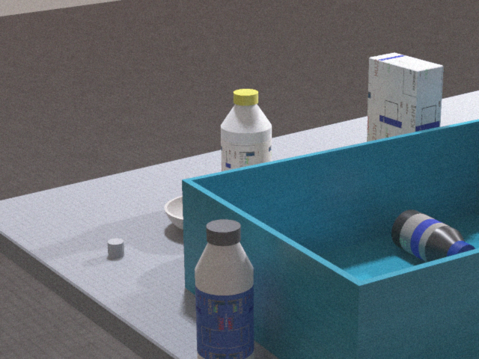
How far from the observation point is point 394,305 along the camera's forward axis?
3.063 ft

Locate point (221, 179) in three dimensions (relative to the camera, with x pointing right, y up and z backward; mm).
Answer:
(-19, 0, -1166)

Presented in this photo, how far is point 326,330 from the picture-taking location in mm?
961

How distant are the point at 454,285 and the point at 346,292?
0.10 m

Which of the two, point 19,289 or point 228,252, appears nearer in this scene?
point 228,252

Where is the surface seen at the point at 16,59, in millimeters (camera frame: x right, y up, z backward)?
(-959, 516, -4883)

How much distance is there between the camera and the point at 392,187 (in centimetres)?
129.1

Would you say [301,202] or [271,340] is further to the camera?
[301,202]

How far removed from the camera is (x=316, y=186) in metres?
1.23

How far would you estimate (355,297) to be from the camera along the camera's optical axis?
914 millimetres

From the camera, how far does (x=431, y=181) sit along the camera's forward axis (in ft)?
4.33

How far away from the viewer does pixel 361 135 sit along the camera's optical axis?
168.3cm

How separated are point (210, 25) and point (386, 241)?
4311 mm

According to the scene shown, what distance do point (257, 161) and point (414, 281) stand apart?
478mm

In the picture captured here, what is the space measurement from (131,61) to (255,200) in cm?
369.4

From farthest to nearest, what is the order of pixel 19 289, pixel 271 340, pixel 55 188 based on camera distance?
pixel 19 289 > pixel 55 188 > pixel 271 340

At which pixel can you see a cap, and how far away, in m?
(115, 248), 1.260 m

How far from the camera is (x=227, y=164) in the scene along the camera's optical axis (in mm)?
1397
